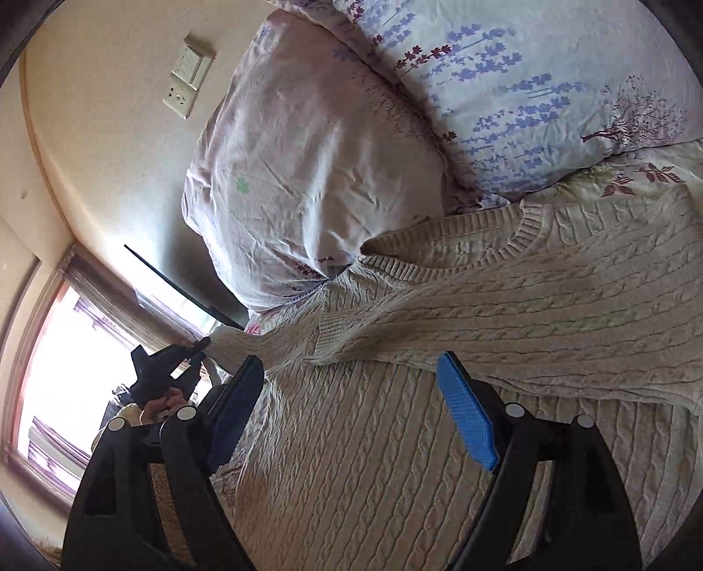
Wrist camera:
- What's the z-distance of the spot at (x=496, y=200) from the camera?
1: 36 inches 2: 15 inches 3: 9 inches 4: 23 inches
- 3
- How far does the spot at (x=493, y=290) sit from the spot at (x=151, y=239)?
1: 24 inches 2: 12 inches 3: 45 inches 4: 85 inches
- 3
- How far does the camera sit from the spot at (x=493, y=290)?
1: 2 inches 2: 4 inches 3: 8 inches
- 3
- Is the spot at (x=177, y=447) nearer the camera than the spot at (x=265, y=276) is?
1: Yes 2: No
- 1
